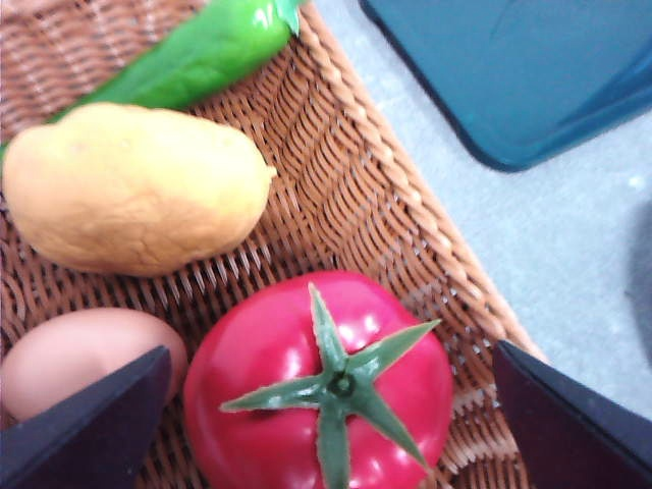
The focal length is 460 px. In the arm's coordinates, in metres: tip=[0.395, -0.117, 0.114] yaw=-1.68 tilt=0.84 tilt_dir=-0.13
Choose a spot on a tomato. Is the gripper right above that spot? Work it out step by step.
Tomato: pixel (321, 382)
Where the gripper would land: (336, 362)
Offset right in the picture ≈ -0.004 m
Offset up in the picture ≈ -0.006 m
Picture right, in the arm's axes = (cos(yaw), sin(yaw)) = (cos(-1.68), sin(-1.68)) = (-0.109, -0.994)
Picture up, in the arm's axes = (-sin(yaw), cos(yaw)) = (0.994, -0.109)
Move = offset right × picture right + offset up × picture up = -0.004 × (-0.109, -0.994) + (-0.006) × (0.994, -0.109) = (-0.006, 0.005) m
Target = tip + move = (0.395, -0.117) + (-0.006, 0.005) = (0.389, -0.112) m
Distance to move = √((-0.006)² + 0.005²) = 0.008 m
Lined up (within 0.02 m)? 0.008 < 0.02, so yes
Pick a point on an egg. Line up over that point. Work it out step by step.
Egg: pixel (76, 351)
Where the gripper would land: (336, 362)
Offset right in the picture ≈ -0.086 m
Offset up in the picture ≈ 0.010 m
Picture right, in the arm's axes = (cos(yaw), sin(yaw)) = (cos(-1.68), sin(-1.68)) = (-0.109, -0.994)
Picture up, in the arm's axes = (-sin(yaw), cos(yaw)) = (0.994, -0.109)
Move = offset right × picture right + offset up × picture up = -0.086 × (-0.109, -0.994) + 0.010 × (0.994, -0.109) = (0.019, 0.084) m
Target = tip + move = (0.395, -0.117) + (0.019, 0.084) = (0.414, -0.033) m
Distance to move = √(0.019² + 0.084²) = 0.086 m
Lined up already (within 0.02 m)? 0.086 ≥ 0.02, so no
